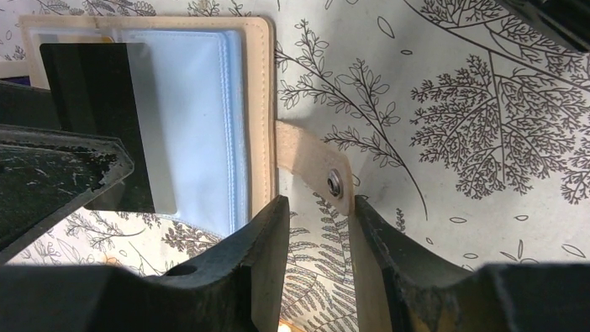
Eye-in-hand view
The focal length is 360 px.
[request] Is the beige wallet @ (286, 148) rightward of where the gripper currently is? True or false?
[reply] False.
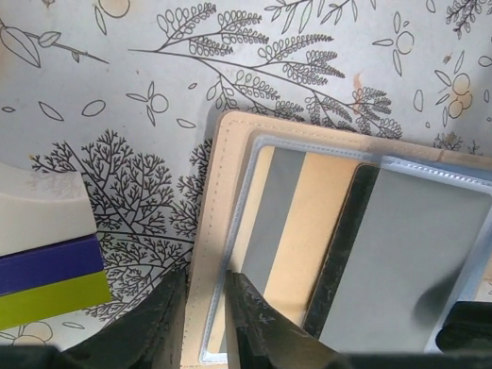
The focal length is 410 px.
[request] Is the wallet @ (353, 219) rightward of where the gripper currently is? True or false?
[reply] True.
